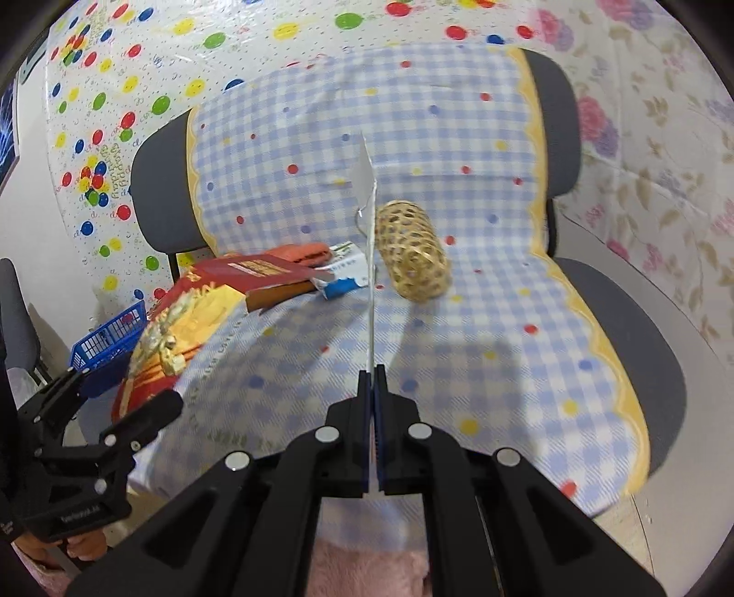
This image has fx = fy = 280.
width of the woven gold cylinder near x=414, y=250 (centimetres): 7.0
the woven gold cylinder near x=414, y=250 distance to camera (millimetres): 287
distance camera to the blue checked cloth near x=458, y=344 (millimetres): 262
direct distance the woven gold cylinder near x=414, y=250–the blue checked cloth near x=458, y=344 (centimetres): 10.5
